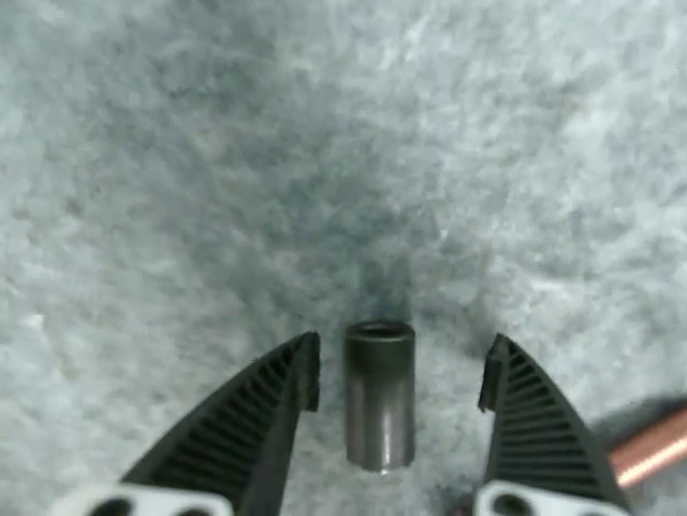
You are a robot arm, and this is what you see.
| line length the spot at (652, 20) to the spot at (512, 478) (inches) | 4.1 |
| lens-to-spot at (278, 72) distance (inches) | 5.0 |
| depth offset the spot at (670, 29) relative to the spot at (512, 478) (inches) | 1.1 |
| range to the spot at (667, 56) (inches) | 4.3 |
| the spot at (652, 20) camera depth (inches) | 4.3 |
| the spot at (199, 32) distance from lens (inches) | 5.1 |
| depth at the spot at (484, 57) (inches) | 4.6 |
